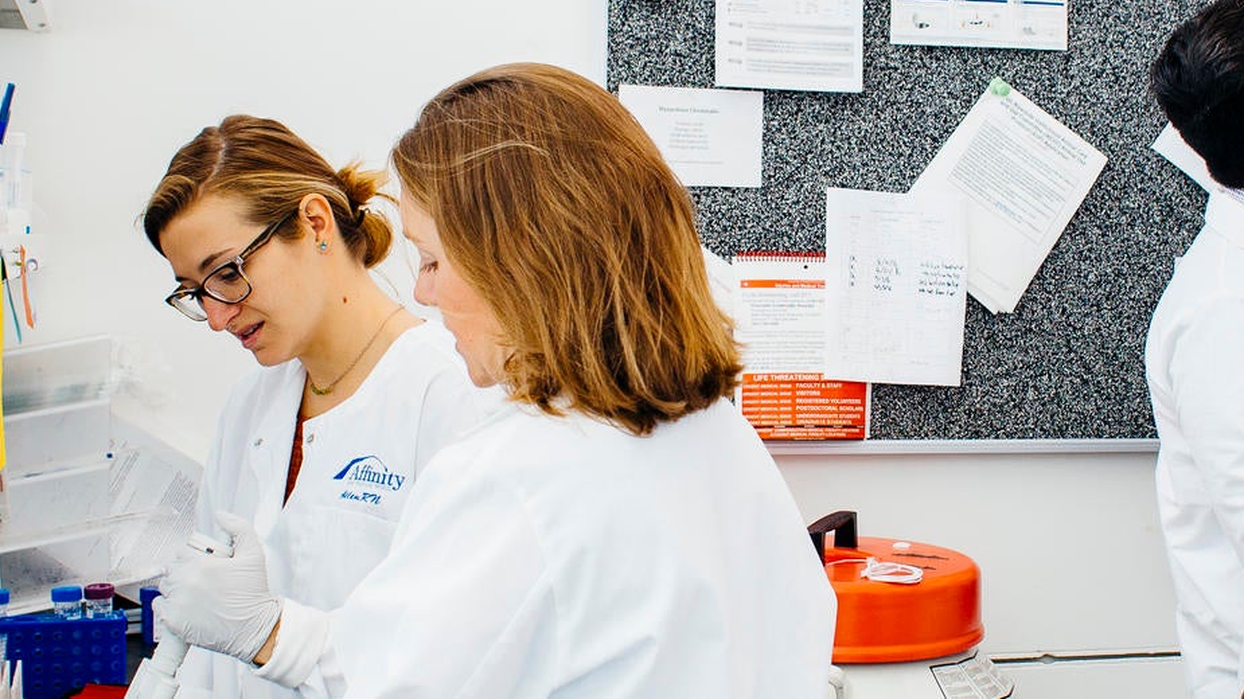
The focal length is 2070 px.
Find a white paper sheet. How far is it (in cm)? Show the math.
Pixel: (1012, 188)
Opposite edges: (1005, 309), (1014, 90)
Size in the image = √((1014 − 1005)² + (309 − 90)²) = 219 px
Physical size ≈ 33.0 cm
Distance = focal length × physical size ÷ size in the image = 2070 × 33.0 ÷ 219 = 311.9 cm
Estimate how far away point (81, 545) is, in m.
2.71
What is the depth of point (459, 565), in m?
1.51
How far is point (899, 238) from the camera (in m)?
3.07
